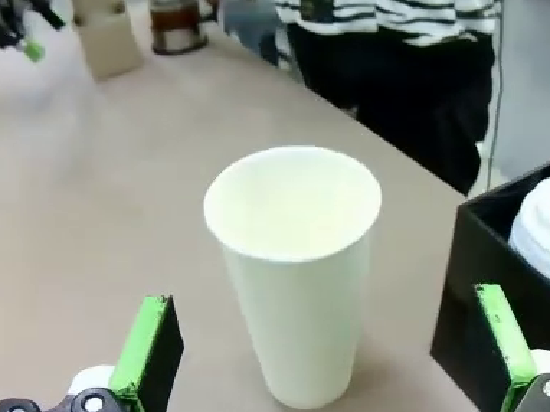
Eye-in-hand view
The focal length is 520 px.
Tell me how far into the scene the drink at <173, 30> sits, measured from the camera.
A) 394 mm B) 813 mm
B
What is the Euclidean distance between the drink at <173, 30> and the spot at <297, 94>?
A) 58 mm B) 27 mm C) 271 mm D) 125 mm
C
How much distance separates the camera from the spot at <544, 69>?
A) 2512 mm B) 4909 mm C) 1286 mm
A
